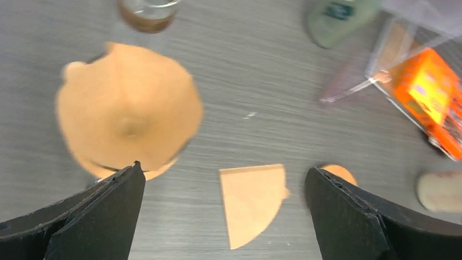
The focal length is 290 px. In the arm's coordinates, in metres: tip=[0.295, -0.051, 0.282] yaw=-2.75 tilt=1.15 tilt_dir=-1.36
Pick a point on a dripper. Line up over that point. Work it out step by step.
Dripper: pixel (143, 19)
Spot straight below the gripper: (154, 193)
Gap right in the image ≈ -0.039 m
Gap up in the image ≈ 0.193 m
Image right, in the arm's axes = (cos(yaw), sin(yaw)) = (cos(-2.75), sin(-2.75)) = (-0.924, -0.382)
Image up, in the arm's axes = (-sin(yaw), cos(yaw)) = (0.382, -0.924)
Move = gap right × image right + gap up × image up = -0.039 × (-0.924, -0.382) + 0.193 × (0.382, -0.924) = (0.110, -0.163) m
Target = tip + move = (0.295, -0.051) + (0.110, -0.163) = (0.405, -0.214) m
Distance to move = √(0.110² + (-0.163)²) = 0.197 m
Lined up before the move (within 0.02 m)? 0.197 ≥ 0.02, so no
